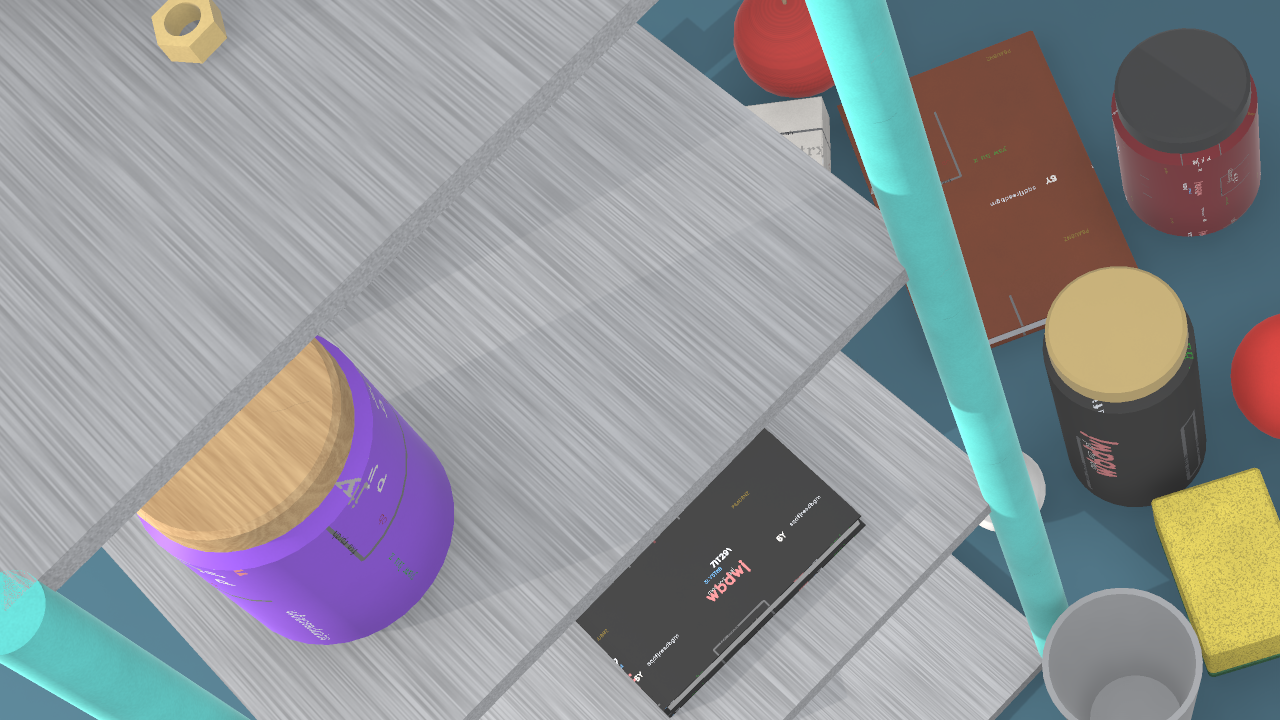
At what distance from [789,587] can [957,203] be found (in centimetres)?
38.0

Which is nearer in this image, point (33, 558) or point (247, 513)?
point (33, 558)

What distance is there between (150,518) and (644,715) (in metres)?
0.335

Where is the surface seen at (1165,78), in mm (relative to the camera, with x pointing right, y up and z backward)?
(270, 145, -1175)

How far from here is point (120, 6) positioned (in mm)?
609

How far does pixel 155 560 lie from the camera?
80.0cm

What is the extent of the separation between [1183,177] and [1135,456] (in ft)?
0.519

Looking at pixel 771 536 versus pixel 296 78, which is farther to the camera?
pixel 771 536

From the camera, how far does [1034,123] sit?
129.0cm

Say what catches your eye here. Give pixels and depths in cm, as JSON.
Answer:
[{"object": "sponge", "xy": [1226, 567], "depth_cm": 113.0}]

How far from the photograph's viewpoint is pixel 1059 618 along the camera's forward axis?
1.078 metres

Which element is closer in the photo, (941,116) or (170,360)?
(170,360)

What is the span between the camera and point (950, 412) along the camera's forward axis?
1.245 m

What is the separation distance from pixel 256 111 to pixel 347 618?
0.714 feet

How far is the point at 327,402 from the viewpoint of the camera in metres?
0.688

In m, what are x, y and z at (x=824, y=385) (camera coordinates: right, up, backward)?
(0.082, -0.011, -1.011)

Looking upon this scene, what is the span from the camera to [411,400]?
80.0cm

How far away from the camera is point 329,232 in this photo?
56.2cm
